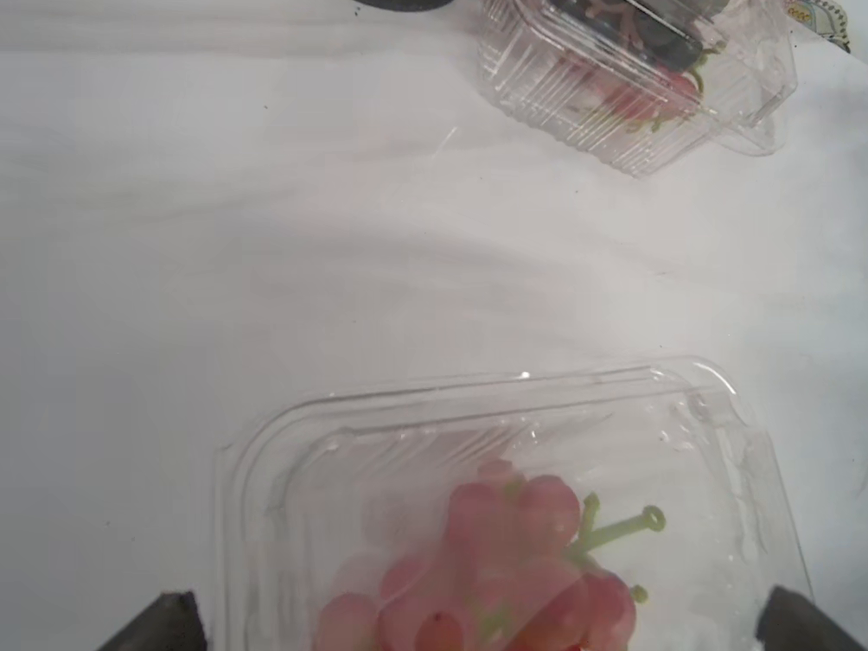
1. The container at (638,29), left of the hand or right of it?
right
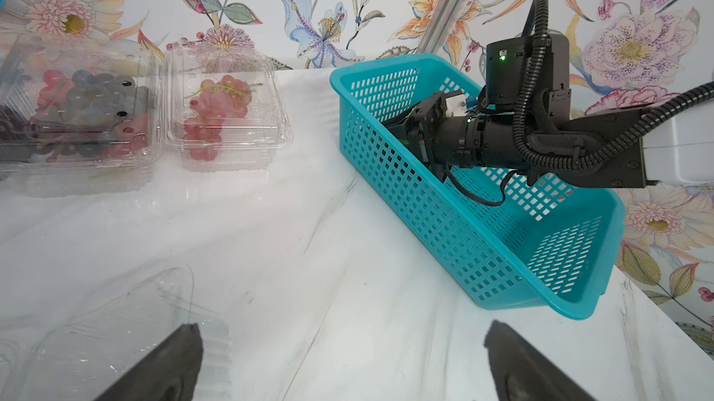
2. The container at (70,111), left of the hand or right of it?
left
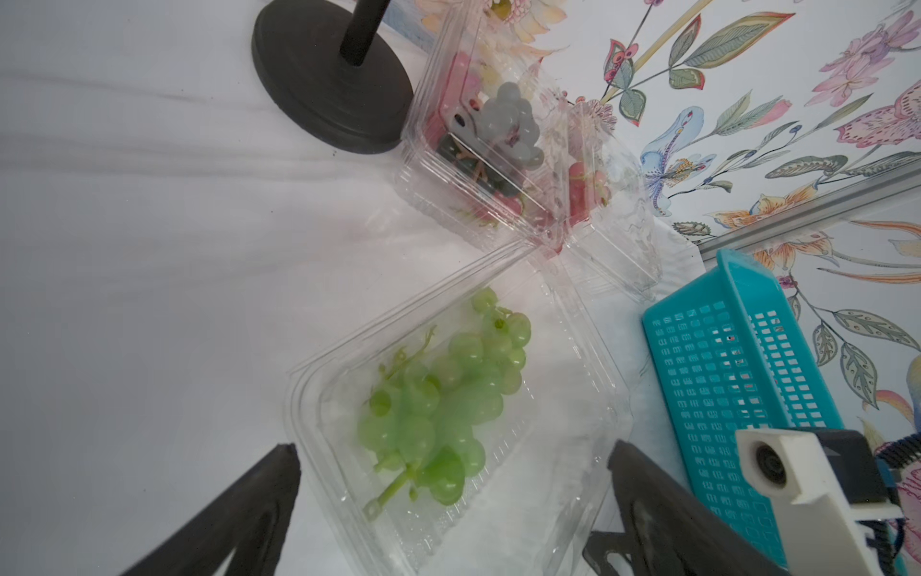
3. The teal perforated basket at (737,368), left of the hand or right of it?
right
